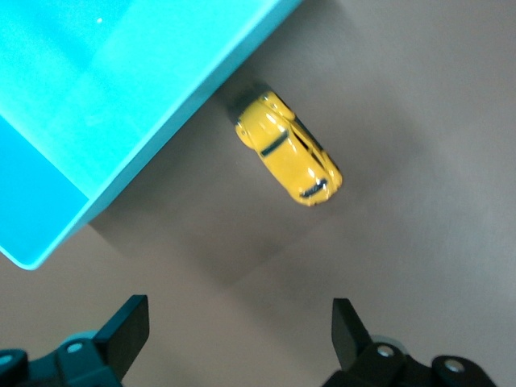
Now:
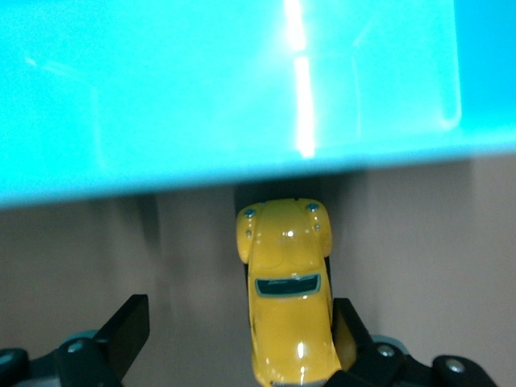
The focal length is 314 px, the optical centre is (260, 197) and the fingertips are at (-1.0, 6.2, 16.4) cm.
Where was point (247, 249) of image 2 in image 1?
[248, 140]
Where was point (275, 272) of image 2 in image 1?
[266, 142]
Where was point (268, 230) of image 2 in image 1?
[250, 125]
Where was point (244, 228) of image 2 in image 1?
[240, 131]
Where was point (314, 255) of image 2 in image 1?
[279, 122]
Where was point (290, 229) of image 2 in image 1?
[260, 117]
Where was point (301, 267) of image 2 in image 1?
[275, 130]
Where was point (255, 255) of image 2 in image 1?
[252, 140]
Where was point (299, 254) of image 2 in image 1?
[270, 124]
